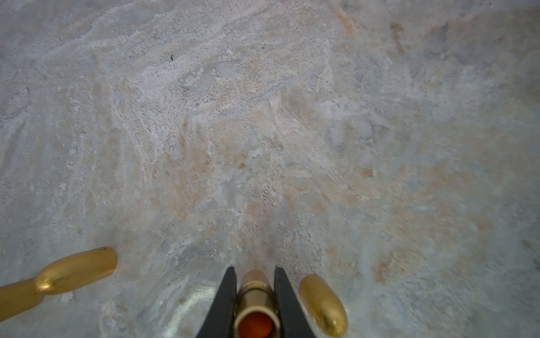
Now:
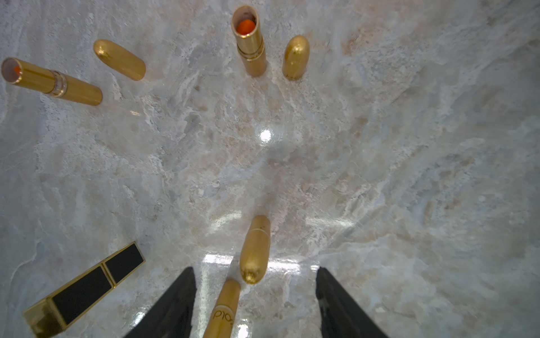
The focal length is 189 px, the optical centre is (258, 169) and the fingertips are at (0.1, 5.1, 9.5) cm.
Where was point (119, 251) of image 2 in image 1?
out of view
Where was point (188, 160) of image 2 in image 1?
out of view
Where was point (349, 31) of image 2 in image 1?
[379, 254]
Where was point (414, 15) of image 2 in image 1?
[452, 245]
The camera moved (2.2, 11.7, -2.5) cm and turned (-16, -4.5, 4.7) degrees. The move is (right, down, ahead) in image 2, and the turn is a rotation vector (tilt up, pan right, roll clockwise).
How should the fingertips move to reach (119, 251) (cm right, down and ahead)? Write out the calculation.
In image 1: out of view, so can't triangulate
Depth ~ 17.5 cm
Right of the camera ~ -12.8 cm
Down from the camera ~ 7.1 cm
From the fingertips = (right, down, depth) - fingertips = (-12.8, 7.1, 17.5) - (0.1, 5.1, 9.5) = (-12.9, 2.0, 8.0) cm
Between the fingers? no
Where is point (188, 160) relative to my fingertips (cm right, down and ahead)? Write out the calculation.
In image 1: out of view, so can't triangulate
Depth ~ 18.0 cm
Right of the camera = (x - centre x) * depth / focal length = (188 - 258) * 18.0 / 189 = -6.7 cm
Down from the camera = (y - centre y) * depth / focal length = (160 - 169) * 18.0 / 189 = -0.9 cm
From the fingertips = (right, down, depth) - fingertips = (-6.7, -0.9, 18.0) - (0.1, 5.1, 9.5) = (-6.8, -6.0, 8.5) cm
Between the fingers? no
